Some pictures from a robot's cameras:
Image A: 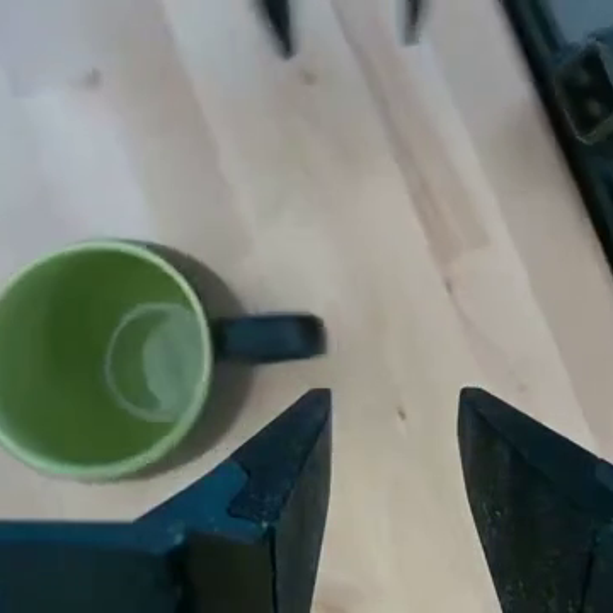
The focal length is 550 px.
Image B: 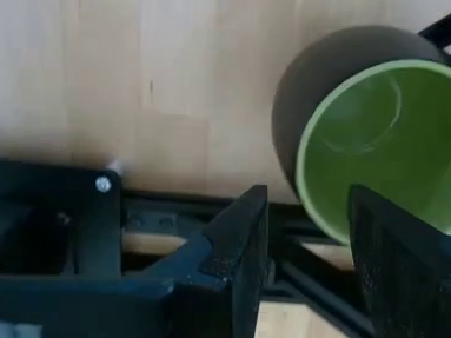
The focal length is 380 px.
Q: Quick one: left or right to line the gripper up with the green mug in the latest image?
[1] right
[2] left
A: 1
